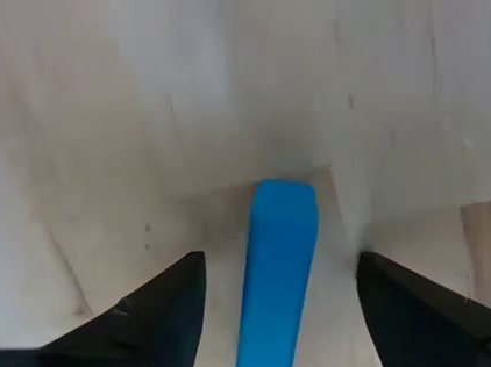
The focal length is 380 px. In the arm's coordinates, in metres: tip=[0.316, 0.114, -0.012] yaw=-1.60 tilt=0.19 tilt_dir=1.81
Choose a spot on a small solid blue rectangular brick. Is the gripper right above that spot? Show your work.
Small solid blue rectangular brick: pixel (275, 285)
Where the gripper would land: (292, 270)
Offset right in the image ≈ -0.002 m
Offset up in the image ≈ 0.007 m (as if seen from straight overhead; perspective puts the point's pixel below the landing spot)
Image right, in the arm's axes = (cos(yaw), sin(yaw)) = (cos(-1.60), sin(-1.60)) = (-0.029, -1.000)
Image up, in the arm's axes = (-sin(yaw), cos(yaw)) = (1.000, -0.029)
Move = offset right × image right + offset up × image up = -0.002 × (-0.029, -1.000) + 0.007 × (1.000, -0.029) = (0.007, 0.002) m
Goal = tip + move = (0.316, 0.114) + (0.007, 0.002) = (0.323, 0.116) m
Length of the move = √(0.007² + 0.002²) = 0.007 m
Lined up (within 0.02 m)? 0.007 < 0.02, so yes
